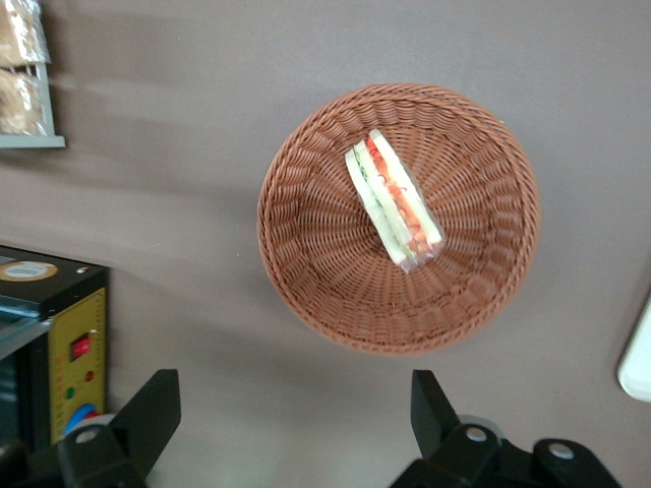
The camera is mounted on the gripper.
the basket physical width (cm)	29.2
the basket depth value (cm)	47.9
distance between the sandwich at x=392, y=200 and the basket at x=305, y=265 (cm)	15.7
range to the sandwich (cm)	36.4
